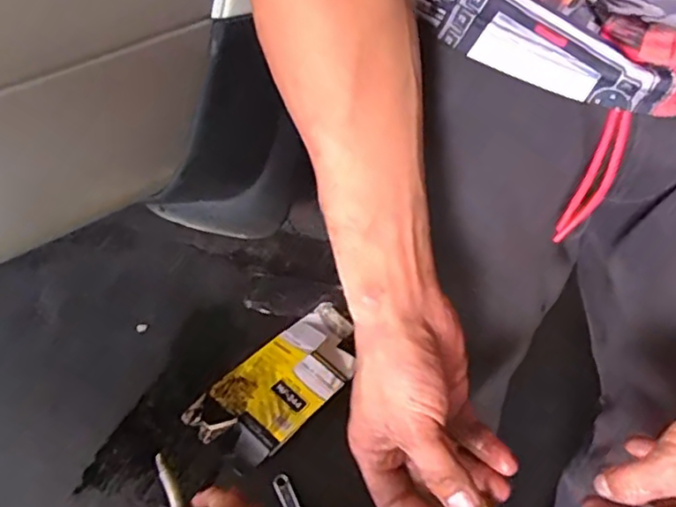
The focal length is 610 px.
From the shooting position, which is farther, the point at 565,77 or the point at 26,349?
the point at 26,349

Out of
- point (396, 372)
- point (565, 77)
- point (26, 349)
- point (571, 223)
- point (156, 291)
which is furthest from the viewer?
point (156, 291)

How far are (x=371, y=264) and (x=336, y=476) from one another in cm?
66.2

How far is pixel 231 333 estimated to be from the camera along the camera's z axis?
43.42 inches

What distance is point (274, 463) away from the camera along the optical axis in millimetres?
923

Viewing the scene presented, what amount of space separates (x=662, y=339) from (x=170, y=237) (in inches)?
38.37

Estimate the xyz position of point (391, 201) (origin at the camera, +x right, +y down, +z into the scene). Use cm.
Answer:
(2.9, -2.8, 33.7)

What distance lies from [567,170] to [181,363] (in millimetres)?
789

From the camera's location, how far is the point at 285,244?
1.231 metres

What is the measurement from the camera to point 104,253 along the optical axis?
1168 millimetres

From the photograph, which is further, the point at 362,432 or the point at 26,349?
the point at 26,349

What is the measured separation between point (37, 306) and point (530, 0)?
1017 millimetres

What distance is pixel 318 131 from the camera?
329 mm

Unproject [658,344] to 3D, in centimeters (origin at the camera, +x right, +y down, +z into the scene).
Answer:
(23.0, 6.6, 43.9)

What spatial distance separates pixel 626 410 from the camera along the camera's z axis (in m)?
0.499

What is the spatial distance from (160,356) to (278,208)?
41.4 centimetres

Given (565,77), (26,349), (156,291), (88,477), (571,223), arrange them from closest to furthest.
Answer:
1. (565,77)
2. (571,223)
3. (88,477)
4. (26,349)
5. (156,291)

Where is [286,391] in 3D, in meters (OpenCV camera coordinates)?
(-0.083, 0.223, 0.987)

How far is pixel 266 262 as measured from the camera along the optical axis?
1.209 m

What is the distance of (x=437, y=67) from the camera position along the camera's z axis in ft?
1.279

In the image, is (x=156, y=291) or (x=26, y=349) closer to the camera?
(x=26, y=349)

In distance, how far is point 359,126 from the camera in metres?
0.328

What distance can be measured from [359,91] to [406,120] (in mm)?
32
